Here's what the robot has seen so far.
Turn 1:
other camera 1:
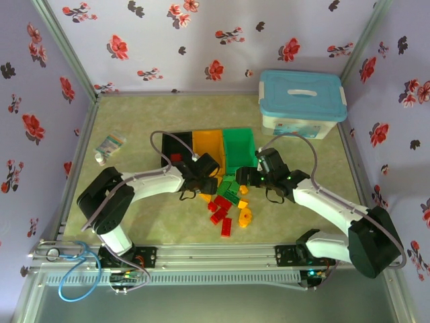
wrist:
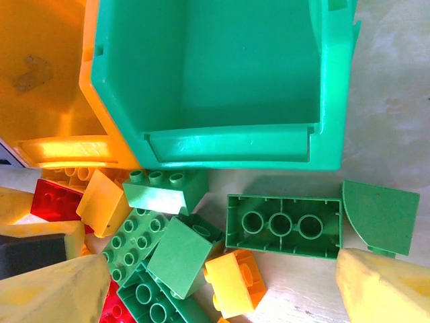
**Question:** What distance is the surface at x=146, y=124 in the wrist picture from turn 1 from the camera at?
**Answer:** 0.162 metres

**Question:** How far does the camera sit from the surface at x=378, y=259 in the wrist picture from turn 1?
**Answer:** 0.080 metres

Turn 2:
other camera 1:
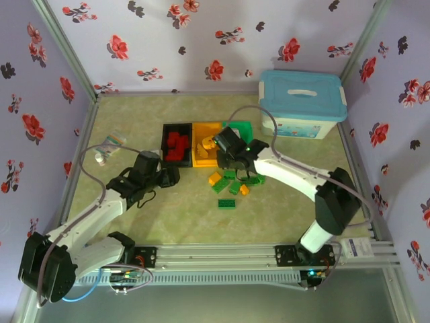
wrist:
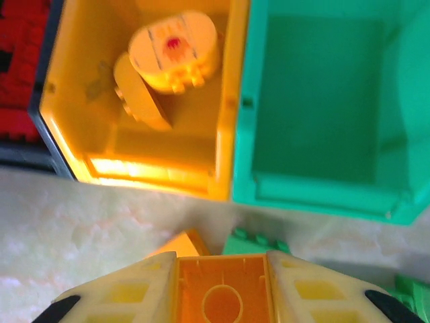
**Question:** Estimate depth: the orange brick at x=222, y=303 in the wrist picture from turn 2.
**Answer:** 0.082 metres

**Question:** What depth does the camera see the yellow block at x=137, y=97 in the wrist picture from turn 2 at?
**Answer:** 0.204 metres

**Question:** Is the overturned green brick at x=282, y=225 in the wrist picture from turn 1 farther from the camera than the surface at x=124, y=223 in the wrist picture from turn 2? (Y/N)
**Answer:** N

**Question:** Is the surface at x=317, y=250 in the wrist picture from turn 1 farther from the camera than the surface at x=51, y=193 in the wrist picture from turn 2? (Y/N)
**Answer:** N

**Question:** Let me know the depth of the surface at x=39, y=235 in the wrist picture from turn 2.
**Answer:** 0.238 metres

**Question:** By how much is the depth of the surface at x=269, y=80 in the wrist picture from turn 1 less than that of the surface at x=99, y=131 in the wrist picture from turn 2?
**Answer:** 0.029 metres

